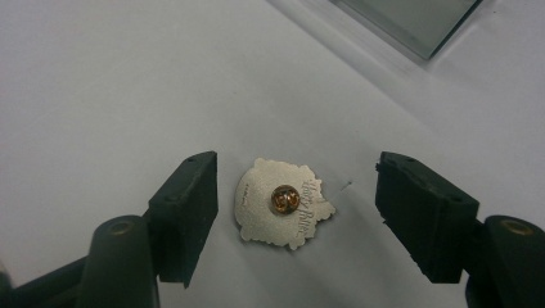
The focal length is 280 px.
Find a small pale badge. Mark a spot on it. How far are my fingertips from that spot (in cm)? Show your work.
Where the fingertips would meet: at (294, 169), depth ≈ 11.2 cm
Small pale badge: at (280, 203), depth ≈ 11.1 cm
Forward = object depth − fingertip depth = 11.1 − 11.2 = -0.1 cm
Right of the fingertips ≈ -0.5 cm
Down from the fingertips ≈ 1.3 cm
Total distance = √(forward² + right² + down²) = √((-0.1)² + (-0.5)² + 1.3²) = 1.4 cm
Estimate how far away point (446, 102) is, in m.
0.134
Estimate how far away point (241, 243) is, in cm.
11.2
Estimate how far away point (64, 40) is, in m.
0.145
